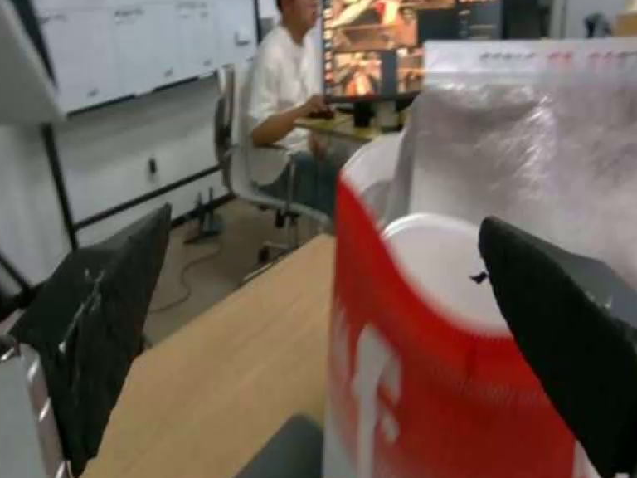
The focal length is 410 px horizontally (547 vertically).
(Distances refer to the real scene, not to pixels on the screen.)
Q1. Distance, pixel <362, 2> to pixel <160, 314>? Answer in a sentence.
A1. Measured in 3D, the distance from pixel <362, 2> to pixel <160, 314> is 1.70 m.

Q2. Given pixel <289, 39> and pixel <362, 2>, return the one farther from the camera. Answer in a sentence.
A2. Of pixel <289, 39> and pixel <362, 2>, the more remote from the camera is pixel <289, 39>.

Q3. What distance is pixel <632, 228> from the camera at? Answer in a sentence.
A3. Along the camera's viewing axis, pixel <632, 228> is 0.33 m out.

Q4. Need depth of pixel <160, 314> from the camera. Answer in a sentence.
A4. Relative to the camera, pixel <160, 314> sits at a depth of 2.30 m.

Q5. i need the depth for pixel <302, 412>
Answer in a sentence.
A5. Relative to the camera, pixel <302, 412> sits at a depth of 0.53 m.

